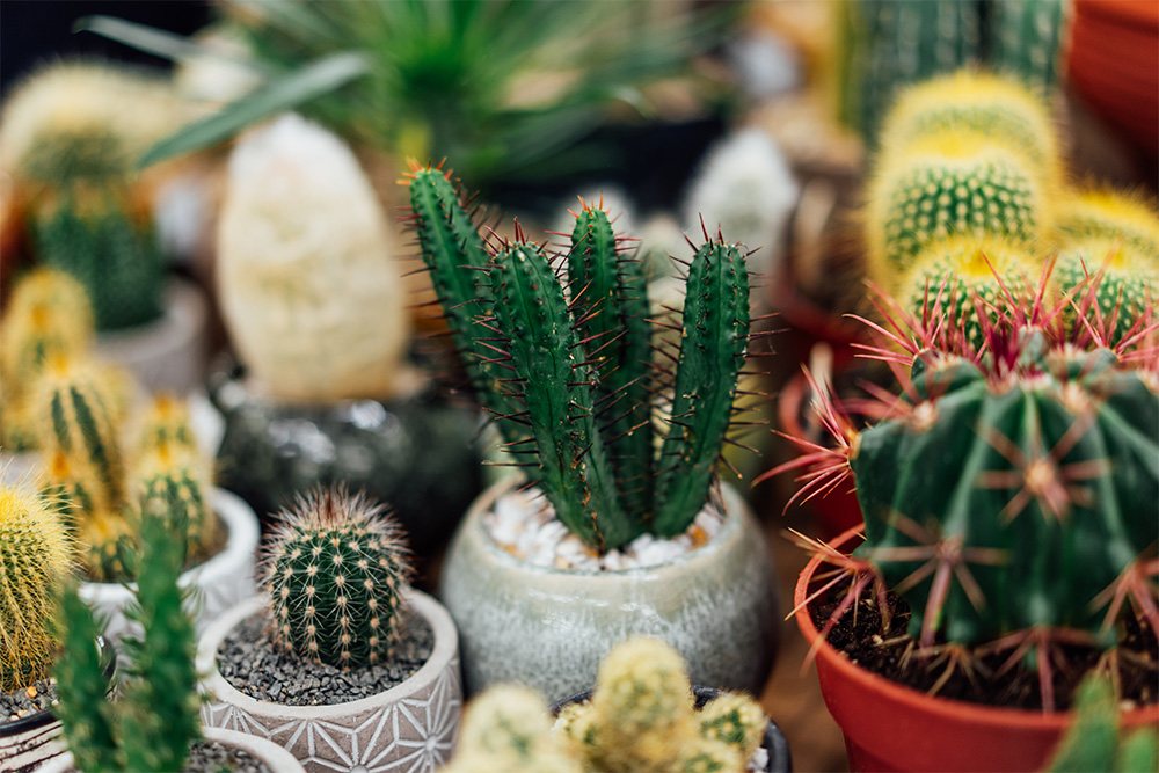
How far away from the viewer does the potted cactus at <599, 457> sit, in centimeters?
46.2
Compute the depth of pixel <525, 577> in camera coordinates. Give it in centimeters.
47.2
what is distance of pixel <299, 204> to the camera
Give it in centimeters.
55.4
